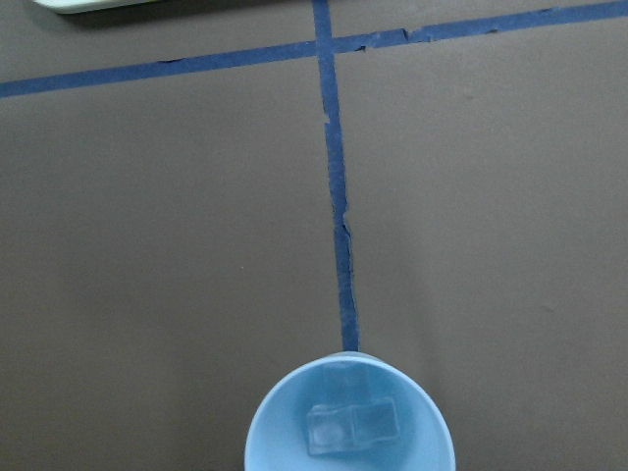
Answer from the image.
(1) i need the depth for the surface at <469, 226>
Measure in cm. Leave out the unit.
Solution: 25.3
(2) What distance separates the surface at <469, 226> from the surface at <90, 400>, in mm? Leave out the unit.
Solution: 238
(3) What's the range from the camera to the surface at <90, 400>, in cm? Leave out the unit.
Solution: 26.2
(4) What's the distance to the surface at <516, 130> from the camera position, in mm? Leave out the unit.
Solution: 256
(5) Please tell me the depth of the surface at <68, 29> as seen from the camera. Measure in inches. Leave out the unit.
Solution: 11.3
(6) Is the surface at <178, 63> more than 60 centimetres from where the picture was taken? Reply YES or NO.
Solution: NO.
